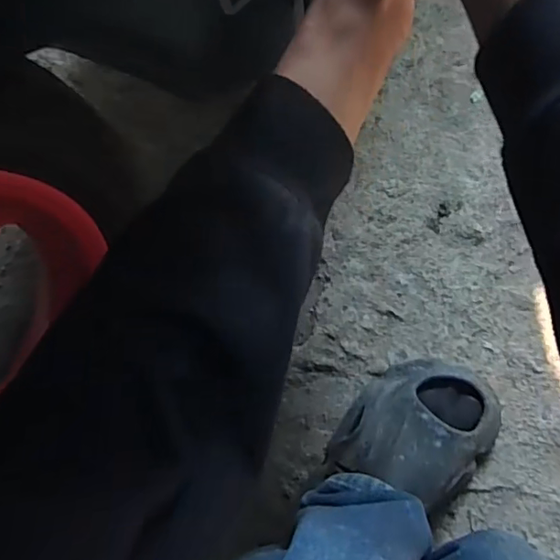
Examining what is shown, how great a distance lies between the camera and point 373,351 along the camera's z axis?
0.565 m

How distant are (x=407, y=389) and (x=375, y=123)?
0.887ft

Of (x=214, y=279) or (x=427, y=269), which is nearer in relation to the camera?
(x=214, y=279)

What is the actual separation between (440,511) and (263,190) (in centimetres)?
45.1

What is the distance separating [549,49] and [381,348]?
40.5 centimetres

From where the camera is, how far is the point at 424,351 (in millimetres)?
550

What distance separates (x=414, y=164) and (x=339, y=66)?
316 millimetres

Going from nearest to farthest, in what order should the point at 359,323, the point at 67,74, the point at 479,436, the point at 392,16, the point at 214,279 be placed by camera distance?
the point at 214,279
the point at 392,16
the point at 479,436
the point at 359,323
the point at 67,74

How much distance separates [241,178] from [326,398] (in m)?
0.394

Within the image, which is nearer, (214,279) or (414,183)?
(214,279)

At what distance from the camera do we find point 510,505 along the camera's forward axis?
0.530 meters

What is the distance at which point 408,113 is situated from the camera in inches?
21.49

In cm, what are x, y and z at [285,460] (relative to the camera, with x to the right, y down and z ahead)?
(1.1, 18.5, 59.7)

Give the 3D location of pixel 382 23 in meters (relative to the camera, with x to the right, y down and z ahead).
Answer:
(0.051, -0.127, 0.254)

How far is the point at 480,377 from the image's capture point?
0.524 m

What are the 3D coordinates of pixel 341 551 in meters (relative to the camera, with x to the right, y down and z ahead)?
(0.037, 0.150, 0.322)

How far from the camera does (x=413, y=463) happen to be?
0.501 meters

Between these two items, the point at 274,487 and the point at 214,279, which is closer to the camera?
the point at 214,279

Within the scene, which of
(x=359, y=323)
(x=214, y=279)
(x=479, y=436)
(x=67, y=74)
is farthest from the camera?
(x=67, y=74)

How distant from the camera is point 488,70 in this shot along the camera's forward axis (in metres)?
0.225

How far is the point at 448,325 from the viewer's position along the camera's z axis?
541 mm

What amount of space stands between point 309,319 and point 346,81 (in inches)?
14.11

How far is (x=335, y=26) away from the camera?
24.8cm
